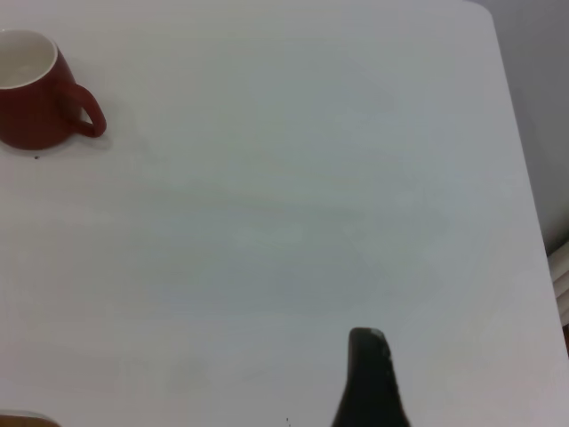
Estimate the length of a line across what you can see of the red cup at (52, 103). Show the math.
True size ≈ 10.2 cm
Endpoints: (52, 41), (52, 145)
Size in the image = 145 − 41 = 104 px
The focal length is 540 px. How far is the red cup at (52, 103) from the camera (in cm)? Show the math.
Depth = focal length × true size ÷ size in the image = 540 × 10.2 ÷ 104 = 53.0 cm
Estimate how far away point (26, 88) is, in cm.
47.5
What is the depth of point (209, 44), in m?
0.646
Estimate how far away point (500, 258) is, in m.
0.538
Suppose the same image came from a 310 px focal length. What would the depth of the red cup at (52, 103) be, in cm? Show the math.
Depth = focal length × true size ÷ size in the image = 310 × 10.2 ÷ 104 = 30.4 cm
